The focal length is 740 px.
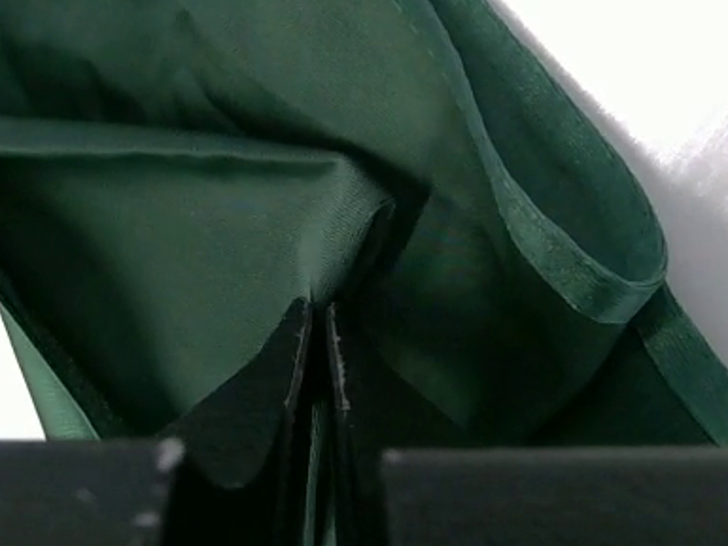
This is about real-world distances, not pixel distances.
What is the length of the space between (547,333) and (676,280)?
0.90 inches

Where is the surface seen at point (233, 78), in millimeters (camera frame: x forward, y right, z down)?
(170, -31, -46)

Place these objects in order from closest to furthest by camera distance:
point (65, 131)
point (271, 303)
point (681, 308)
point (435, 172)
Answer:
point (681, 308) < point (435, 172) < point (271, 303) < point (65, 131)

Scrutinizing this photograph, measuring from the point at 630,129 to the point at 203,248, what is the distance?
107 mm

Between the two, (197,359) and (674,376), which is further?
(197,359)

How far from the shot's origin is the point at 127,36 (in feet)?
0.641

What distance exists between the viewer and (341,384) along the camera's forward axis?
100 mm

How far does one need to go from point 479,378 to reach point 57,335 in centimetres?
14.8

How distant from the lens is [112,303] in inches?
8.44

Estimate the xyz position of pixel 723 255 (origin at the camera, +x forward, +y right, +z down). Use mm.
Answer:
(114, 54, -3)

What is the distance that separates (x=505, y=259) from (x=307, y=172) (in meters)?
0.049

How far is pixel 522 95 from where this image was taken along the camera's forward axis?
127 mm

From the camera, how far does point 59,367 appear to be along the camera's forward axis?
0.743ft

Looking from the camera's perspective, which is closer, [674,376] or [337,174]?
[674,376]

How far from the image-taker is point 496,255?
0.135m

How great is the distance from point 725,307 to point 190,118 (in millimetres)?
128

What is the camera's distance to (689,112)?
113 millimetres

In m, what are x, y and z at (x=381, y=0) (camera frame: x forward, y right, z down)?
(0.142, 0.003, -0.053)

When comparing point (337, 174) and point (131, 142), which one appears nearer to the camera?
point (337, 174)

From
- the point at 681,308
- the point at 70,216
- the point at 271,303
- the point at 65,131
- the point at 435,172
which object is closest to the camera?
the point at 681,308

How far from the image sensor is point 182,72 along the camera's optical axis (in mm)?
183

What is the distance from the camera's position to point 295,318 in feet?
0.432
